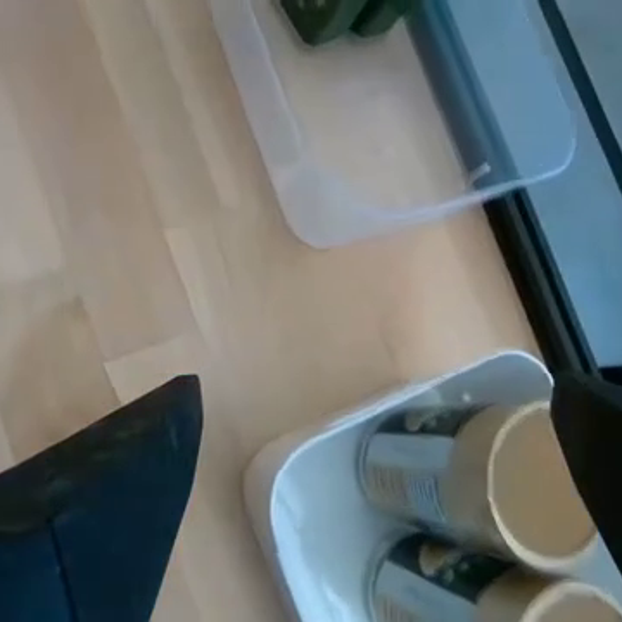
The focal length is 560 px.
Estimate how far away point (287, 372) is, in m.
0.291
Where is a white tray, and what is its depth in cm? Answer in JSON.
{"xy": [318, 527], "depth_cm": 27.7}
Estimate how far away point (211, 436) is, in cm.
27.2
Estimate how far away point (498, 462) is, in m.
0.195
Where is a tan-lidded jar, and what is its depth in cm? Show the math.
Pixel: (465, 472)
Endpoints: (473, 406), (479, 549)
Size in pixels = √((479 − 473)² + (549 − 406)²) = 143 px
Actual size ≈ 5.2 cm
Distance from the camera = focal length × actual size ÷ size in pixels = 560 × 5.2 ÷ 143 = 20.4 cm
